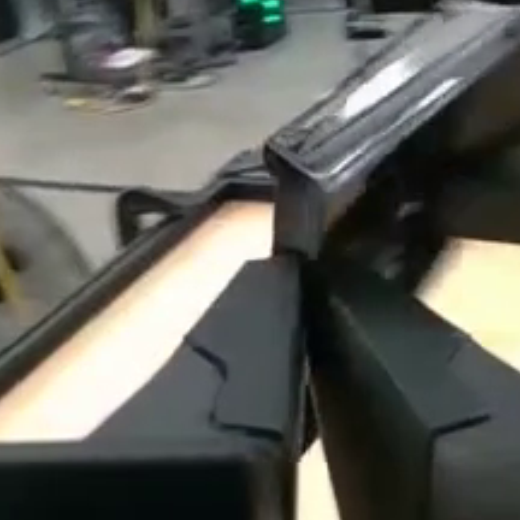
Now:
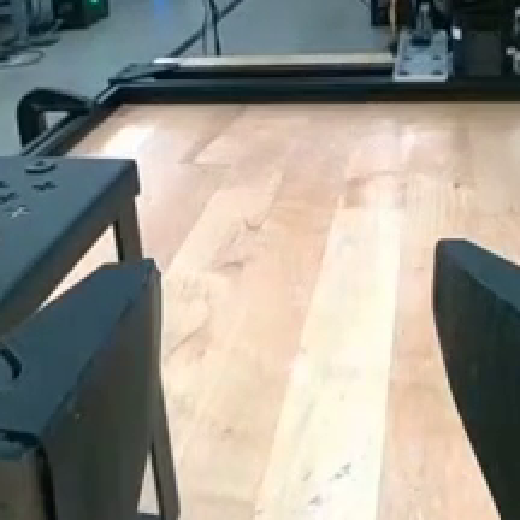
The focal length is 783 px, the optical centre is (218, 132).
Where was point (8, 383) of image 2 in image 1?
on the gripper
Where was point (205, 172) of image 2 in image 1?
hidden
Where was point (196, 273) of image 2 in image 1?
hidden
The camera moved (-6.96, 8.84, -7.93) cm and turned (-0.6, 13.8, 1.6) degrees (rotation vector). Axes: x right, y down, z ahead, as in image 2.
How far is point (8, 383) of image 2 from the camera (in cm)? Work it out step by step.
Match in image 1: it moves with the camera, so can't triangulate
Depth ≈ 6.7 cm
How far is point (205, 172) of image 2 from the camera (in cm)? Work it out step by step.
Match in image 1: hidden, so can't triangulate
Depth ≈ 62.4 cm
